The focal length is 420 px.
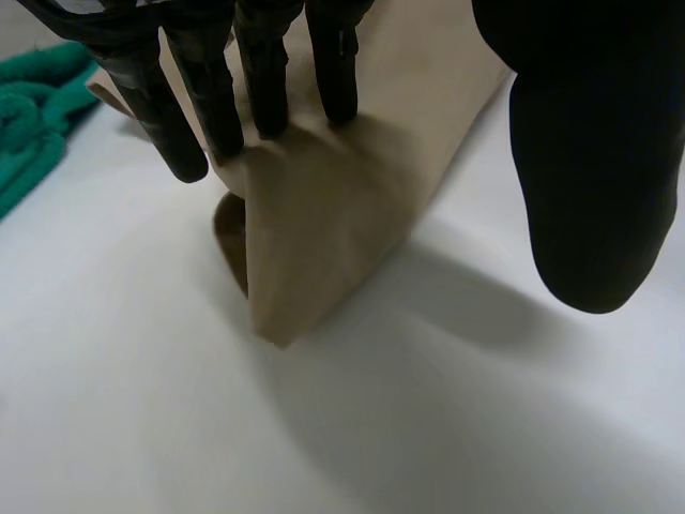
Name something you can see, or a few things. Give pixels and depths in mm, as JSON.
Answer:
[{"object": "green cloth", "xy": [31, 119], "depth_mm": 327}]

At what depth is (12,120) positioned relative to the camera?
0.320 meters

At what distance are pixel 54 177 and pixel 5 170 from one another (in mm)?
34

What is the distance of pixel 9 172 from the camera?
31.8 cm

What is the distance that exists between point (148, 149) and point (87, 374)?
0.569ft

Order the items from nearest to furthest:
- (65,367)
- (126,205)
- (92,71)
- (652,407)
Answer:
(652,407)
(65,367)
(126,205)
(92,71)

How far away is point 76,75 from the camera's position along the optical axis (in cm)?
40.3

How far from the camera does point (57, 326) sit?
244mm

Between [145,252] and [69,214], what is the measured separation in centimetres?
8.6

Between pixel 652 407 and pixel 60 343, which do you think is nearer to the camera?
pixel 652 407

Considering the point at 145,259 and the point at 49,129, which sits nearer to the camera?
the point at 145,259

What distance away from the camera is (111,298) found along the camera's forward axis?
0.245m

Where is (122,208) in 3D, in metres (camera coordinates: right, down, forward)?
(-0.151, -0.036, 0.286)

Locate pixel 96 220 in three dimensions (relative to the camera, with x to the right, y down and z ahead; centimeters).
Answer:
(-16.9, -2.8, 28.6)

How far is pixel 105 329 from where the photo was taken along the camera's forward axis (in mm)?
234

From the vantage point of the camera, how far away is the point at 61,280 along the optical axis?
26.3cm

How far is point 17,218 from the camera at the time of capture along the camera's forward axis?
30.5 cm

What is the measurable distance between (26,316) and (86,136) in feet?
0.547
